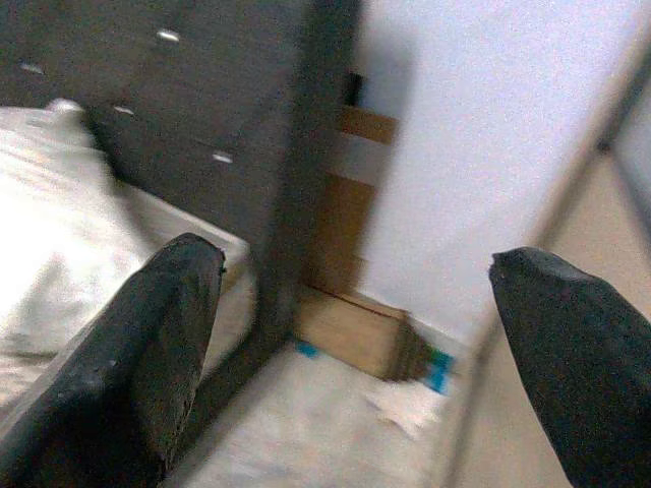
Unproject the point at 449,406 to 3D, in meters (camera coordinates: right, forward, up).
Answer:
(0.299, 0.997, -0.400)

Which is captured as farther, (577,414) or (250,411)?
(250,411)

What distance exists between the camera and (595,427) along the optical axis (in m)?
0.066

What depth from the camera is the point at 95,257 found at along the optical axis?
51.8 centimetres

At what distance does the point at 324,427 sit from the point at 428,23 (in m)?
0.912

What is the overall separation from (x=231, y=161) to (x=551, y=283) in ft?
2.428

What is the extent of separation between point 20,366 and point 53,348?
3.8cm

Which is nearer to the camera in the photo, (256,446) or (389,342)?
(256,446)

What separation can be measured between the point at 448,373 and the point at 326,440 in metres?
0.367

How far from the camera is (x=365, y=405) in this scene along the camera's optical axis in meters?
1.018

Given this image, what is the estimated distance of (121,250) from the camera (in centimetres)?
53.9

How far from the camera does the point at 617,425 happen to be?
2.43 inches

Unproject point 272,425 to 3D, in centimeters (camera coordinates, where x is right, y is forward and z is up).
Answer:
(-11.9, 92.2, -41.3)

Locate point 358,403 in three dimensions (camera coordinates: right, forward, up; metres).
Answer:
(0.082, 1.016, -0.400)

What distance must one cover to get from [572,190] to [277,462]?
0.833m

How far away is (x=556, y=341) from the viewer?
0.075m

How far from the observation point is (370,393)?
1.046 metres

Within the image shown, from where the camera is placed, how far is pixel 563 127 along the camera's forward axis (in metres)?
0.841

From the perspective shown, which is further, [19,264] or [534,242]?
[534,242]

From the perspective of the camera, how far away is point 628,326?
65 millimetres

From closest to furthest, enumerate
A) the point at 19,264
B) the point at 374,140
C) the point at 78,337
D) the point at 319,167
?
1. the point at 78,337
2. the point at 19,264
3. the point at 319,167
4. the point at 374,140

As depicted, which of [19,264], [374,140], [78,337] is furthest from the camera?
[374,140]

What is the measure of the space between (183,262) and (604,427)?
76 millimetres
